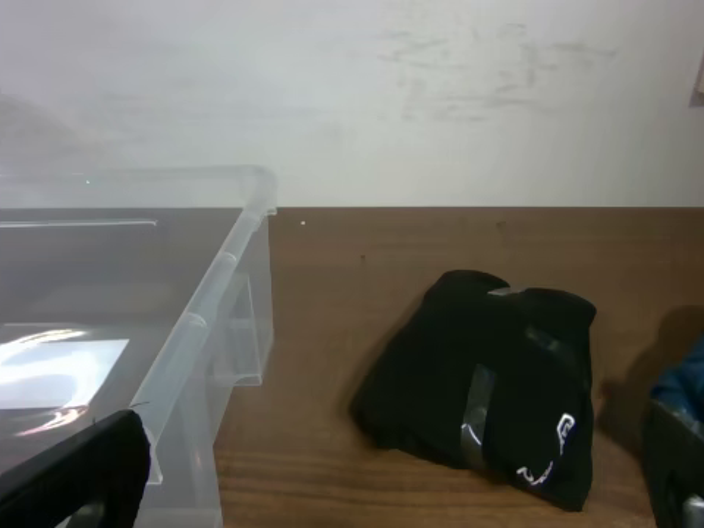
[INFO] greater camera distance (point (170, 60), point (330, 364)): Point (170, 60).
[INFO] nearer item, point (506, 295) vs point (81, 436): Point (81, 436).
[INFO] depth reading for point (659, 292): 436 mm.
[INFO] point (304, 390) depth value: 348 mm.
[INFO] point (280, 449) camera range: 303 mm.
